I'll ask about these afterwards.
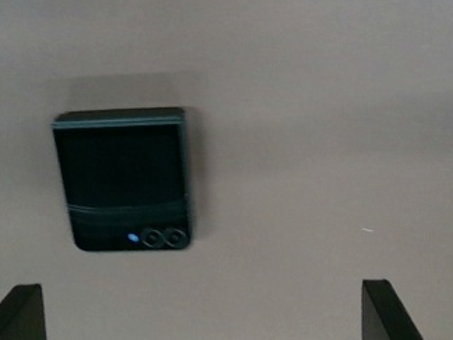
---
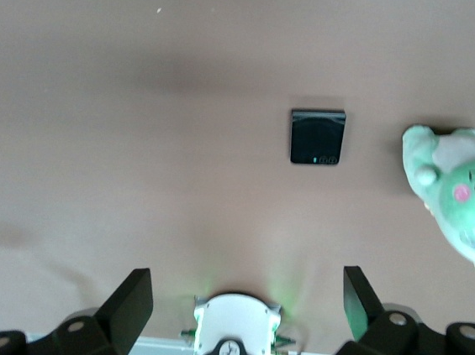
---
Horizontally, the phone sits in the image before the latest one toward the left.
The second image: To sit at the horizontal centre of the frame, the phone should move left.
